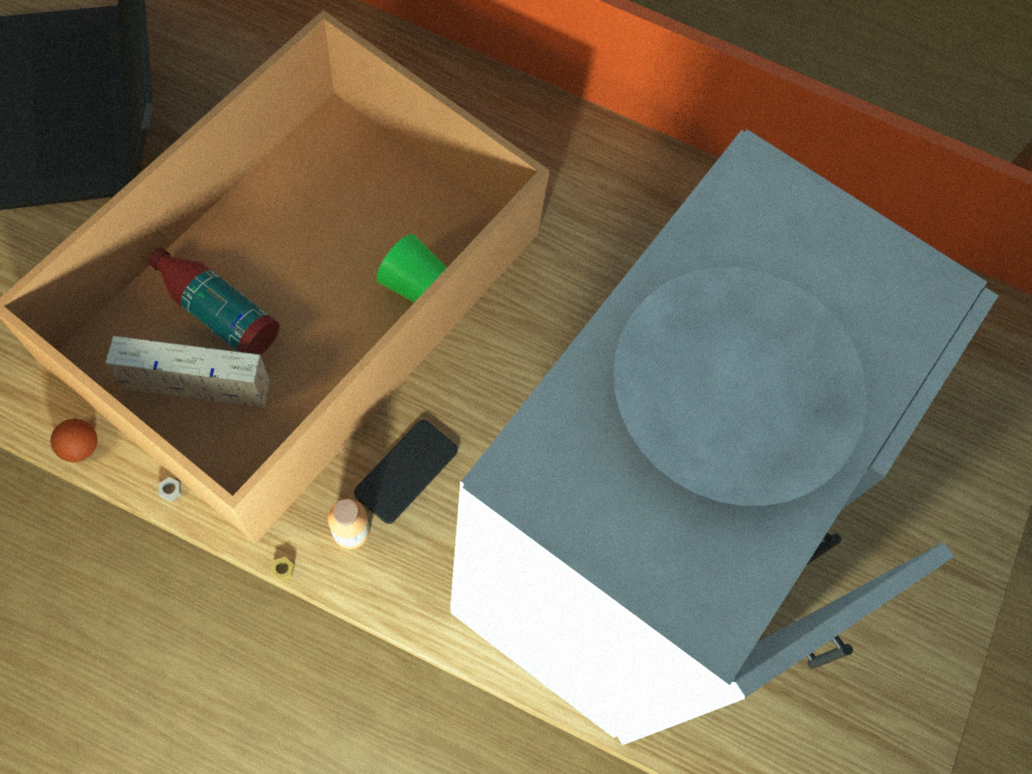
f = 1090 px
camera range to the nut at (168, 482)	4.7 ft
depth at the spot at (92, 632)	6.4 ft
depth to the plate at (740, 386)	3.0 ft
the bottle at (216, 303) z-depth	4.8 ft
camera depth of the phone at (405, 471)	4.8 ft
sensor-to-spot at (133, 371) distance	4.6 ft
